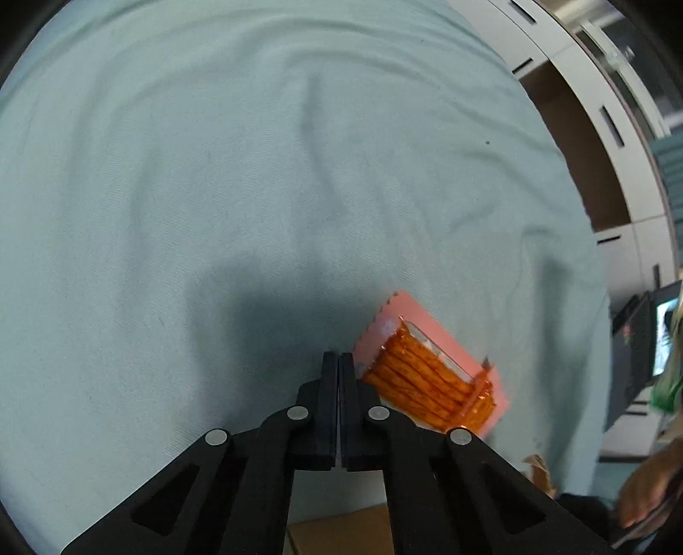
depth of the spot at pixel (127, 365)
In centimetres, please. 8.4
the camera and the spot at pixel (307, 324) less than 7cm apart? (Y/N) N.
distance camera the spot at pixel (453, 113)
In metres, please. 0.167
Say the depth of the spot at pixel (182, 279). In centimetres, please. 9.7
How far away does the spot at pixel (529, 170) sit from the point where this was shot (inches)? 7.9
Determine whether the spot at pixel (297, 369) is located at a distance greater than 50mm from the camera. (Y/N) Y.
